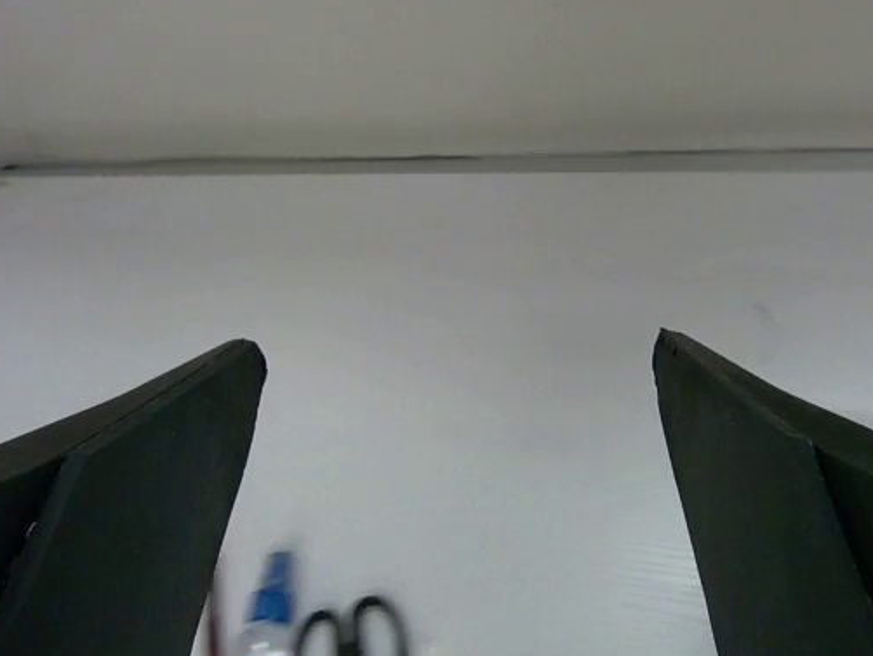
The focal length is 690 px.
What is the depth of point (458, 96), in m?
0.535
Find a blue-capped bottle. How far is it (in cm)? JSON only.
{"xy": [263, 649], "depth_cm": 35.4}
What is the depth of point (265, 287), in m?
0.545
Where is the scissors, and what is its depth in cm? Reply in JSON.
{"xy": [348, 632], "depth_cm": 37.1}
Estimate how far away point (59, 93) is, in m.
0.647
